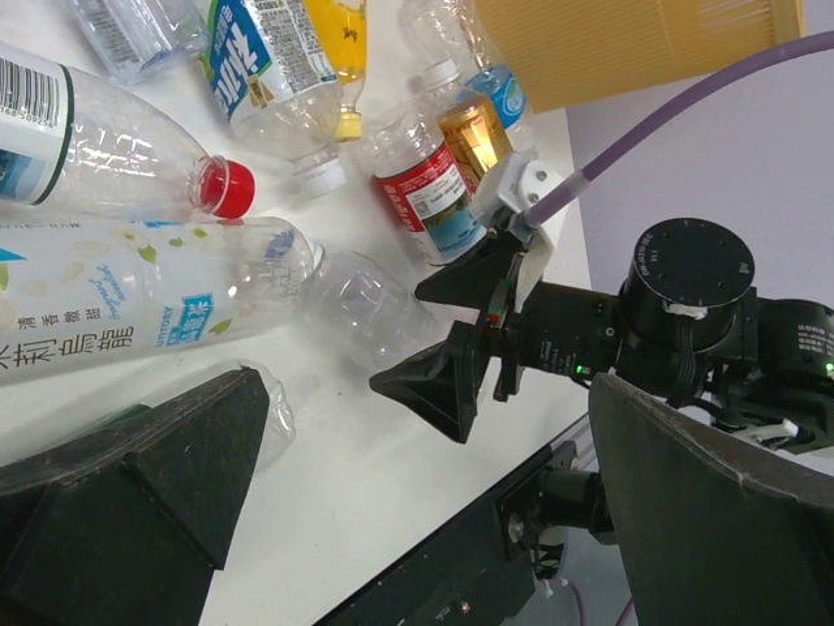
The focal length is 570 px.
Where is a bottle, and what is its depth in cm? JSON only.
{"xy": [7, 127], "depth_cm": 21.0}
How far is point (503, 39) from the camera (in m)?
0.593
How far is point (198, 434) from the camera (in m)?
0.111
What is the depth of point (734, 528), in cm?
7.4
